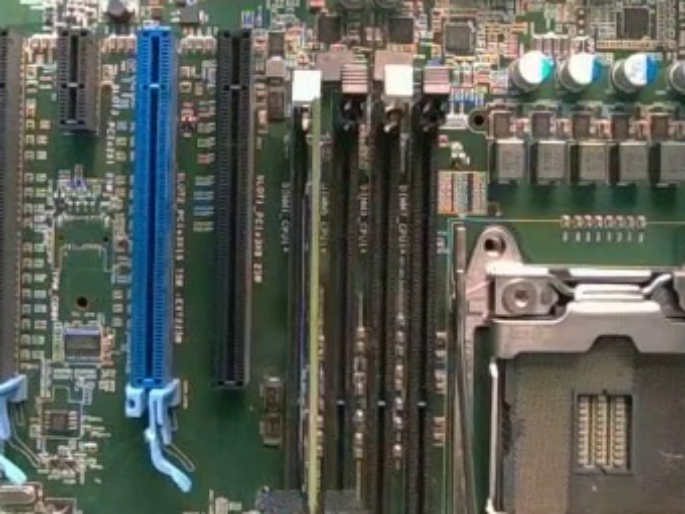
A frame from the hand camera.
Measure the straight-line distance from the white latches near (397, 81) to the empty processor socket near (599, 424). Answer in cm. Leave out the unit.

10.3

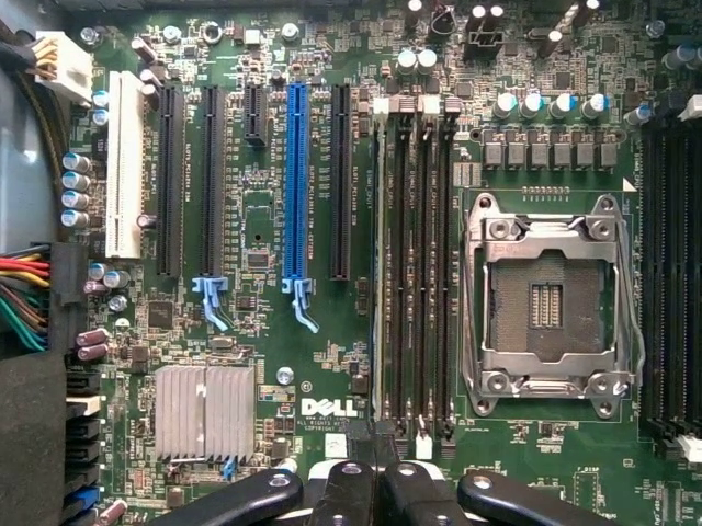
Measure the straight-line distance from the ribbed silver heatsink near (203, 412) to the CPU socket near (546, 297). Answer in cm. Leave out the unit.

16.8

